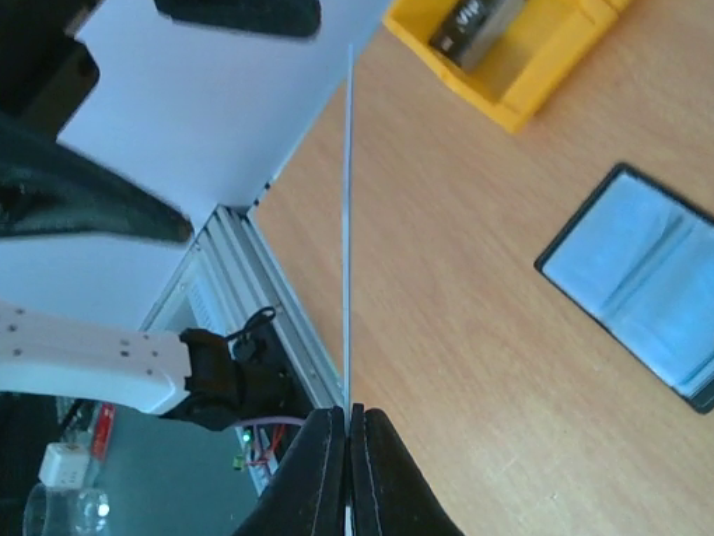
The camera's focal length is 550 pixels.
How far does the point at (412, 315) lie from the point of view of this shot?
Answer: That's 53.1 cm.
Report the depth value at the point at (569, 445).
Answer: About 40.8 cm from the camera.
Please report the distance between the lens and the point at (395, 88).
Answer: It's about 61.1 cm away.
please estimate depth for the point at (181, 489)
Answer: Roughly 72.6 cm from the viewpoint.
Along the viewing direction, how far away is the point at (112, 161)?
Answer: I'd say 69.4 cm.
